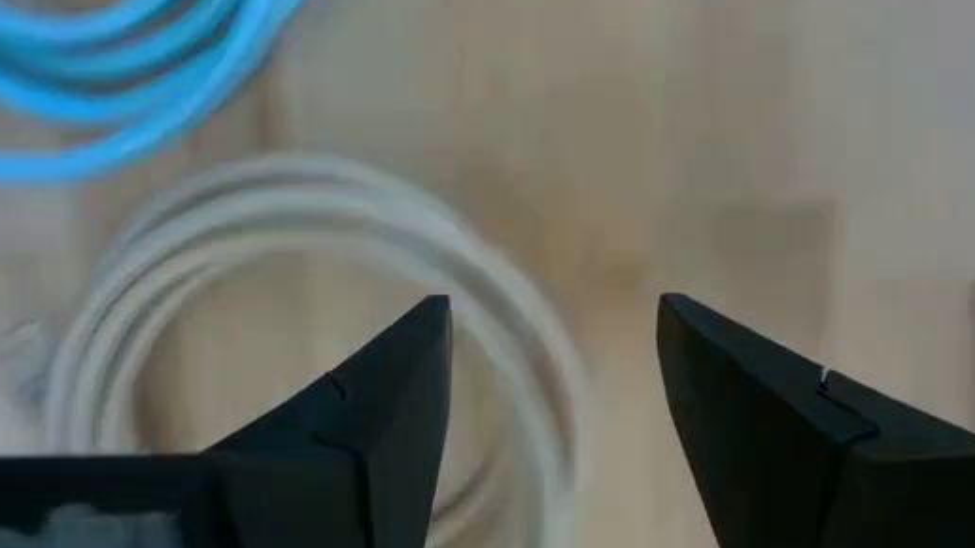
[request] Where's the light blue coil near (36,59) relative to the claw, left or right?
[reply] left
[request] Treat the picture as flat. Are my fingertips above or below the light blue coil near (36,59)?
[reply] below
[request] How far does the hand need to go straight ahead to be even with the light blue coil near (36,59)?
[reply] approximately 67 millimetres
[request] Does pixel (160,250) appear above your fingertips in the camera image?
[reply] yes
